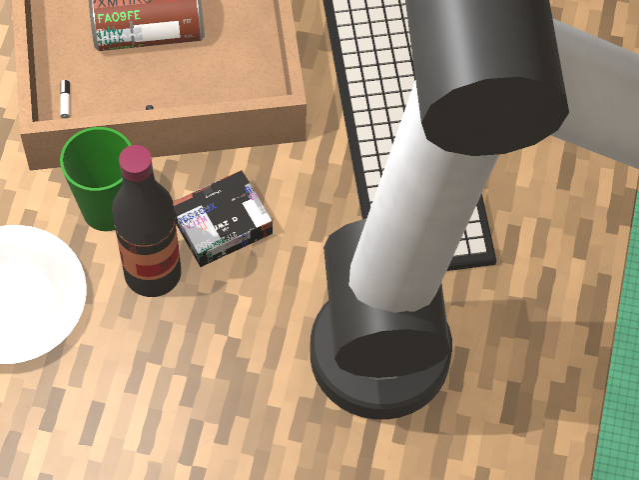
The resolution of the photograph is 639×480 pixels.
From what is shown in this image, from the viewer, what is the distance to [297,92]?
1864 millimetres

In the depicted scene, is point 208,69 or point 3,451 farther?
point 208,69

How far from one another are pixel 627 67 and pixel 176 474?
25.94 inches

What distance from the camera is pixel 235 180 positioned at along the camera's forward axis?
6.120 feet

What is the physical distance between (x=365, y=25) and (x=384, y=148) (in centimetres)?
16.1

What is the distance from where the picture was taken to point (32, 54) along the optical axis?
6.378ft

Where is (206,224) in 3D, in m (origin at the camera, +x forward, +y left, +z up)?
(1.840, 0.118, 0.016)

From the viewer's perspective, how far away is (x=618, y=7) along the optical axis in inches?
79.21

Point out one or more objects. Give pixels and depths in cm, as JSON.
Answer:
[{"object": "box", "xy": [222, 218], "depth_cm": 184.4}, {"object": "cup", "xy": [94, 170], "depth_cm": 185.6}]

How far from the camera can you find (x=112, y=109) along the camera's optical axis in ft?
6.350

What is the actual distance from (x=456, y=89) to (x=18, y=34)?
77.0 cm

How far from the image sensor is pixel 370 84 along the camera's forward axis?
1.938 meters

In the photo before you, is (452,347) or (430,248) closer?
(430,248)

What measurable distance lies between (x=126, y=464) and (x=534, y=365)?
425 millimetres

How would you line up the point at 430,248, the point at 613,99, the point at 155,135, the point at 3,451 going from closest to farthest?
the point at 613,99
the point at 430,248
the point at 3,451
the point at 155,135

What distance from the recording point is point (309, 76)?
1963 mm

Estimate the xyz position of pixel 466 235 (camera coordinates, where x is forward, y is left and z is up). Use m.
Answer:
(1.855, -0.155, 0.005)

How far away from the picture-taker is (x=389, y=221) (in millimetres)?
1501
